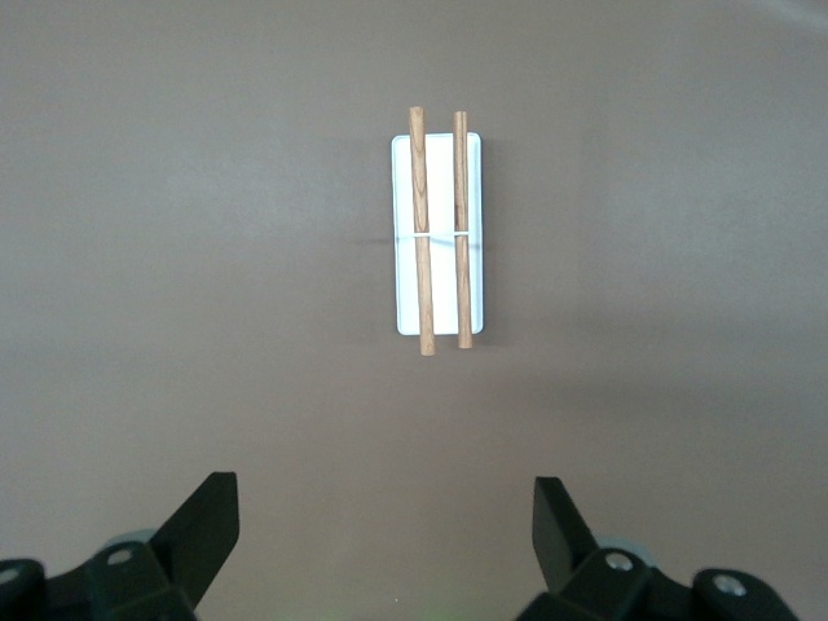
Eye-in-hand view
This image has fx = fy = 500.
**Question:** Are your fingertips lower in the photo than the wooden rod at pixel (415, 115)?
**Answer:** Yes.

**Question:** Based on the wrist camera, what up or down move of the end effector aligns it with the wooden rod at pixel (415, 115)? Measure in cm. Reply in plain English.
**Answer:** The up/down offset of the wooden rod at pixel (415, 115) from the tool axis, in the gripper frame, is 22.5 centimetres up.

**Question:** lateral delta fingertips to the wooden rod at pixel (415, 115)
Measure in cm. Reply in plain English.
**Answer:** The lateral shift required before the jaws line up with the wooden rod at pixel (415, 115) is 0.8 centimetres to the right.

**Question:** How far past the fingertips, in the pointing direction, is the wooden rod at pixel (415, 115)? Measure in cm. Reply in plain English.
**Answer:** The fingertips would draw even with the wooden rod at pixel (415, 115) after a forward move of 33.3 centimetres.

